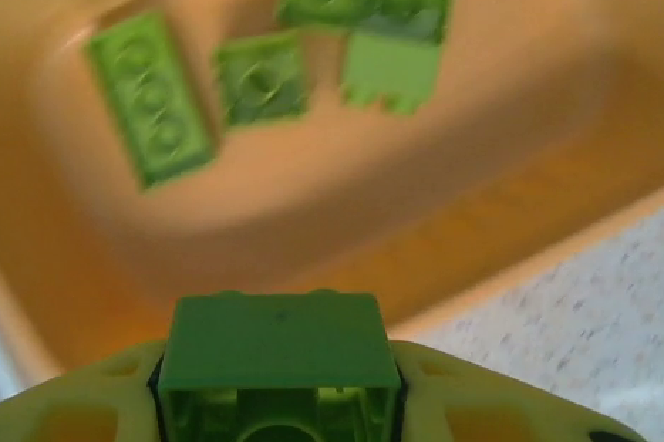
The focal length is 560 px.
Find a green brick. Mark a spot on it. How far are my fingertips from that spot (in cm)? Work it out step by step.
Where the fingertips would meet: pixel (281, 372), depth ≈ 9.3 cm
Green brick: pixel (134, 57), depth ≈ 21.7 cm
Forward = object depth − fingertip depth = 21.7 − 9.3 = 12.4 cm
Right of the fingertips ≈ -5.6 cm
Down from the fingertips ≈ -7.7 cm
Distance = √(forward² + right² + down²) = √(12.4² + (-5.6)² + (-7.7)²) = 15.6 cm
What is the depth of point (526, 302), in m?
0.230
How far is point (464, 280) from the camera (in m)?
0.172
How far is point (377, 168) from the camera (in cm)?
22.5
